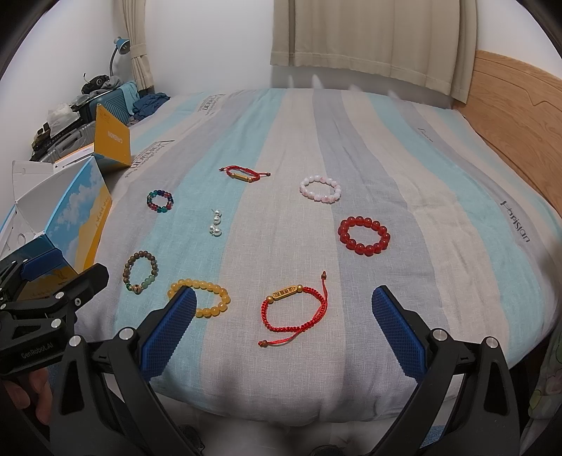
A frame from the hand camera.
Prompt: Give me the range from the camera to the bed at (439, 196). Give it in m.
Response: 0.374

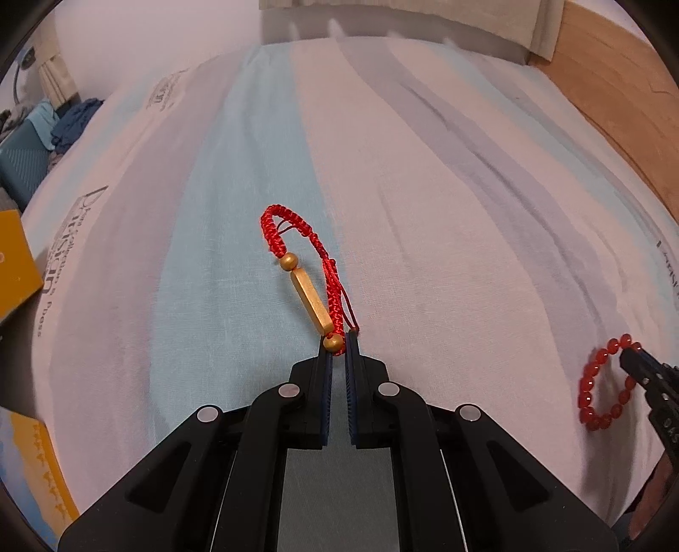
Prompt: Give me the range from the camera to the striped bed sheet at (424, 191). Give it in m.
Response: 0.231

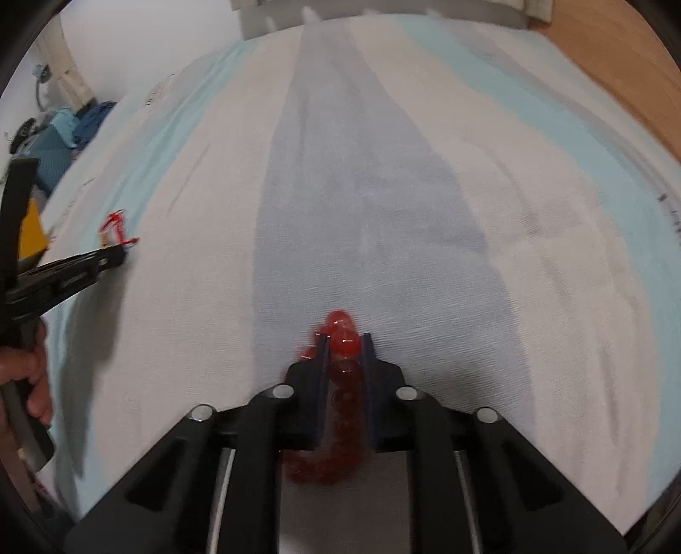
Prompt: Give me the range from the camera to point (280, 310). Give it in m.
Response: 0.141

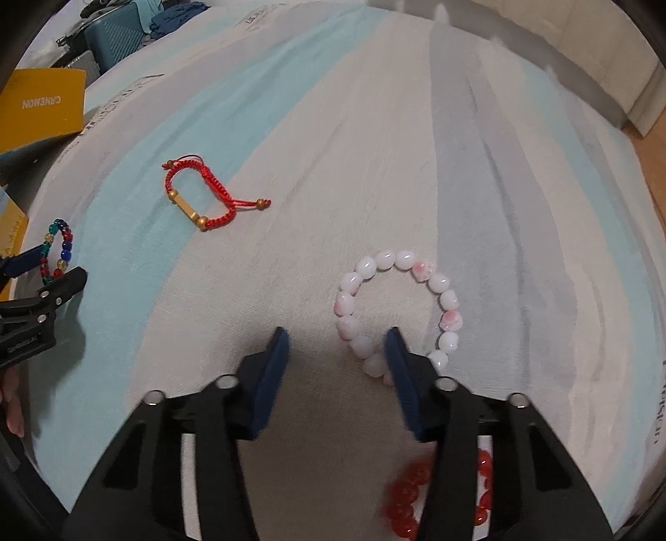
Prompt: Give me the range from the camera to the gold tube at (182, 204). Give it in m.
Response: 0.141

